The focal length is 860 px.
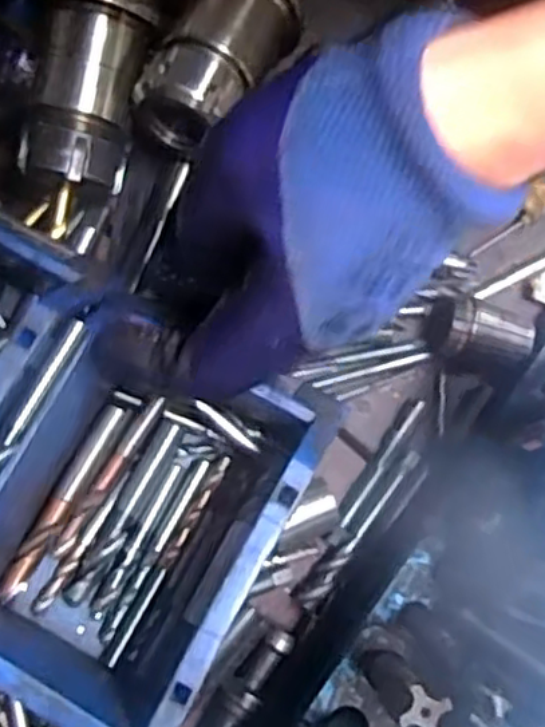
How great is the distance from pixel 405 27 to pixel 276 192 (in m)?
0.055

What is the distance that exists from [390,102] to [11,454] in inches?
6.98

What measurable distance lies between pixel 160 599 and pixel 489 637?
13.3 cm

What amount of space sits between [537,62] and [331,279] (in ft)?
0.255

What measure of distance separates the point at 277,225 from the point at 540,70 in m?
0.079

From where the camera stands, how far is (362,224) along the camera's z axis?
0.236 m

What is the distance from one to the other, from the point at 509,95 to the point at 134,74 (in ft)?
0.700

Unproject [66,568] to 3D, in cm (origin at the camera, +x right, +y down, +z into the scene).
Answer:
(-8.8, 8.7, 36.2)

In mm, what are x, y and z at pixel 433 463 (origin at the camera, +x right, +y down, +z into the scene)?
(74, 46, 397)

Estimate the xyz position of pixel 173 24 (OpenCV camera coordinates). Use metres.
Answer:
(-0.045, -0.154, 0.390)

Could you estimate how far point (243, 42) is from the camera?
1.276ft

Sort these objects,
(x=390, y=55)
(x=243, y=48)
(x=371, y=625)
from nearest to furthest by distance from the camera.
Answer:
(x=390, y=55) < (x=371, y=625) < (x=243, y=48)

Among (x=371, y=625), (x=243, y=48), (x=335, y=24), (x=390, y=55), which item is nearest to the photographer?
(x=390, y=55)

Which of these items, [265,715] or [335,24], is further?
[335,24]

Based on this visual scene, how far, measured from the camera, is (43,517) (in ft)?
1.166

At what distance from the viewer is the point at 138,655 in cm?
35.1

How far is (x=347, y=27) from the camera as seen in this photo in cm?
44.9

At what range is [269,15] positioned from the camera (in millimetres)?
396

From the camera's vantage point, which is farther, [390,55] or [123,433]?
[123,433]

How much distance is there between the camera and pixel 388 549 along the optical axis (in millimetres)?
388

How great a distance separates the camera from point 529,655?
0.328 m

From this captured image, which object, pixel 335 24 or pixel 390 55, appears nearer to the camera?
pixel 390 55

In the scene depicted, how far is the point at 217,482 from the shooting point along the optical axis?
0.367 metres
